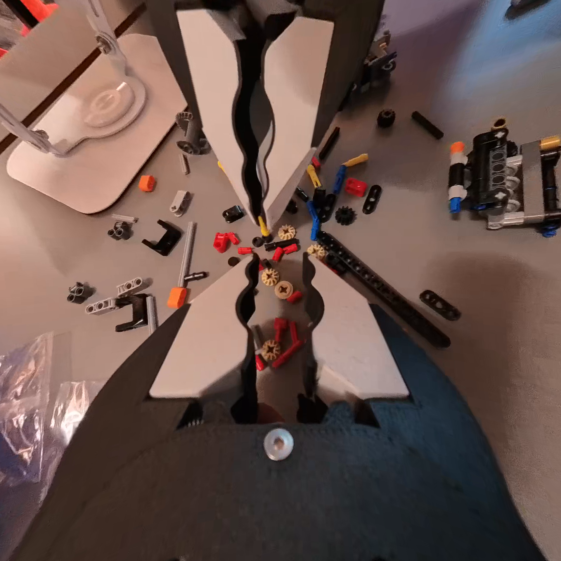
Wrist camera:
Question: Please compute the straight-line distance between the yellow pin located at [263, 228] and the long black beam located at [379, 285].
[1] 0.086 m
[2] 0.043 m
Answer: 1

Question: Report the depth value at the yellow pin located at [263, 228].
[1] 0.777 m
[2] 1.684 m
[3] 0.165 m
[4] 0.358 m
Answer: 3

Question: How far from the spot at [375, 481] is the spot at [61, 299]?
[1] 0.117 m
[2] 0.250 m
Answer: 2

Question: Depth of the spot at [375, 481] from the viewer?
[1] 0.081 m
[2] 0.044 m
[3] 0.013 m
[4] 0.024 m
Answer: 2

Question: Could you estimate how far the spot at [86, 399] is from the camera?
[1] 0.163 m
[2] 0.088 m
Answer: 1

Question: Camera-to-spot at [49, 159] range?
[1] 0.245 m
[2] 0.383 m
Answer: 1

Question: For the spot at [121, 268] and the spot at [503, 279], which is farther from the camera?
[1] the spot at [121, 268]
[2] the spot at [503, 279]
Answer: 1

